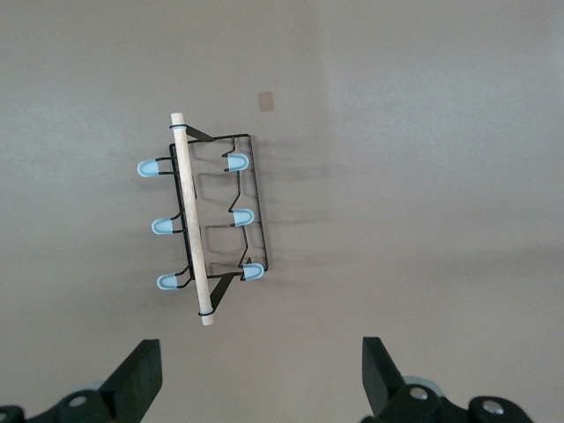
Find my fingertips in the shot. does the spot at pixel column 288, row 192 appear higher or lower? Higher
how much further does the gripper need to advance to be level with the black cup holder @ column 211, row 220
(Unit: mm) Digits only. 406
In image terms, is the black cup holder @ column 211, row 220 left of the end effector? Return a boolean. True
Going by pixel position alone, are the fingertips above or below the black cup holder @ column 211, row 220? Below
